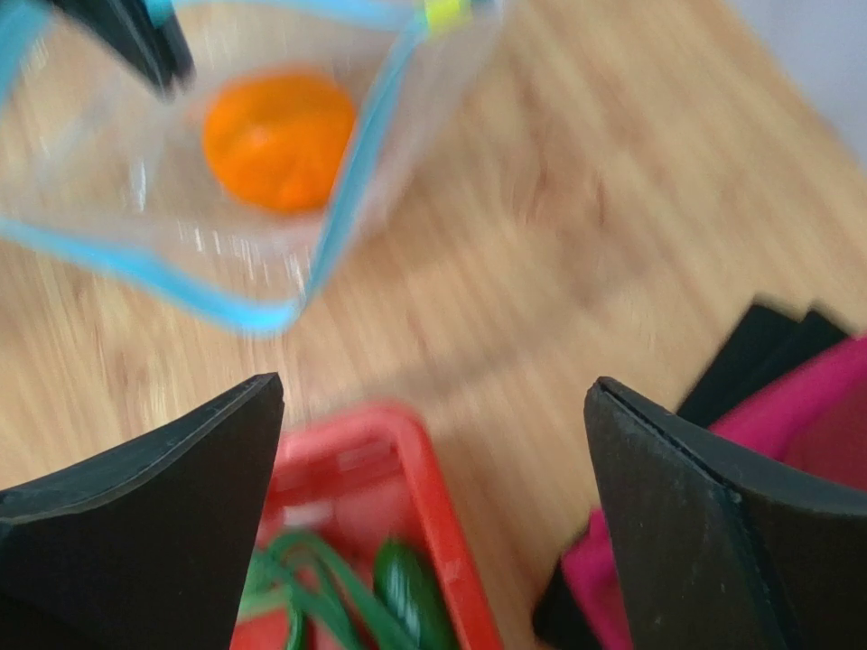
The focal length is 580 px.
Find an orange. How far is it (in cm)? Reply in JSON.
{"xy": [280, 120], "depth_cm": 29.6}
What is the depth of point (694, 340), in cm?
30.9
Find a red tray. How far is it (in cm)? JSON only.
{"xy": [356, 481], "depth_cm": 30.9}
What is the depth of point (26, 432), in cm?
35.6
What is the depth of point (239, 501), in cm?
12.0
